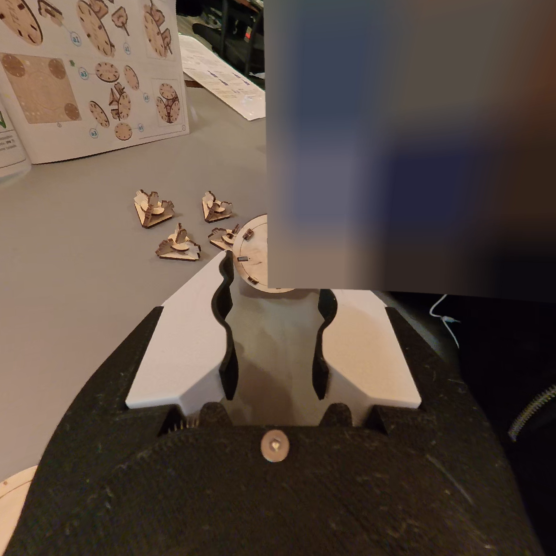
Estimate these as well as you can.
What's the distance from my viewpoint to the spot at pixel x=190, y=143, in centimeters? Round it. 31 cm
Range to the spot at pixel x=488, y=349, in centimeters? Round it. 24 cm
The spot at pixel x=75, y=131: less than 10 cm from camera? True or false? false
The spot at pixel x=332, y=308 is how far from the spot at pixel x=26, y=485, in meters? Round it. 0.14 m
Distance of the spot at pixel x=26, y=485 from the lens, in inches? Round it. 4 in
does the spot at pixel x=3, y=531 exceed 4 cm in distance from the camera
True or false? true
